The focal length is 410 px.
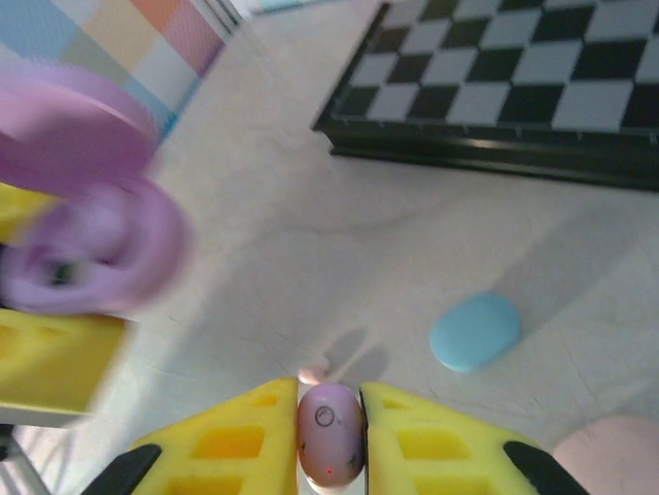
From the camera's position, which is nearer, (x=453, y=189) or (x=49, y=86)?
(x=49, y=86)

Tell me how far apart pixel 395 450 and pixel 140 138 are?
94 mm

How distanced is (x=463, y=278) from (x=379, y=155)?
0.153 meters

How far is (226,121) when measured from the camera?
0.580 meters

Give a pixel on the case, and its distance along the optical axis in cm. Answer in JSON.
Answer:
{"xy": [93, 248], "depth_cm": 10.7}

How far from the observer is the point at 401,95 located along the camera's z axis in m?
0.370

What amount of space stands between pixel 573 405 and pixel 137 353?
1.370 feet

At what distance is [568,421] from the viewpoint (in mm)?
239

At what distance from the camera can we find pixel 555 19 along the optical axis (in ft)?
1.060

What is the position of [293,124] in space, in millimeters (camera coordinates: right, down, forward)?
(-38, -153, 498)

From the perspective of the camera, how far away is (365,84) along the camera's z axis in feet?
1.319

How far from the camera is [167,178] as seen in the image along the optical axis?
58.8 centimetres

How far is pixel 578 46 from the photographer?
0.990ft

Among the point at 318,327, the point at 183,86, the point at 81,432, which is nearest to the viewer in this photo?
the point at 318,327

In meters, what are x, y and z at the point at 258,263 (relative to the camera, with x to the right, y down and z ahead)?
(-0.068, 0.015, 0.421)

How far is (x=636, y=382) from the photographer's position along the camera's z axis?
232 millimetres

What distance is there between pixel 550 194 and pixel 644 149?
6.6cm

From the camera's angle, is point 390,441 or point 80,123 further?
point 80,123
